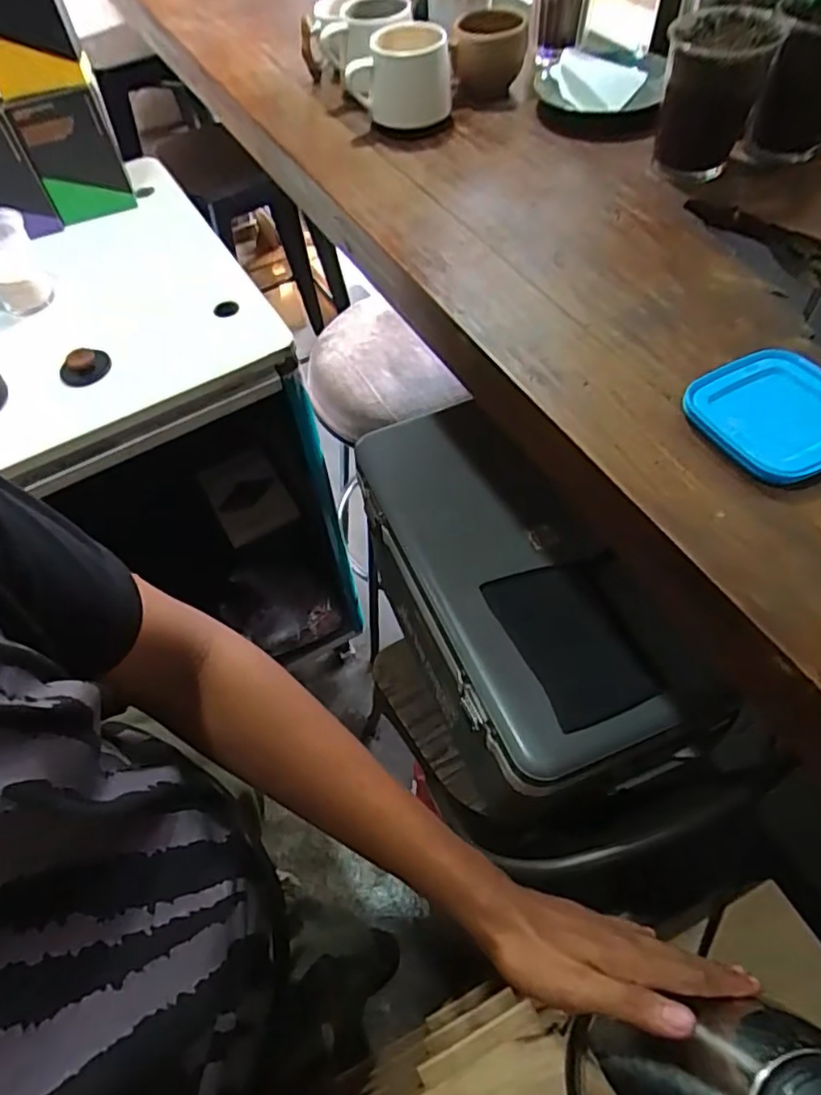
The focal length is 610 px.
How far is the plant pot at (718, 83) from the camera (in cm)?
55.6
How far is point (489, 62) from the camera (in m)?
0.657
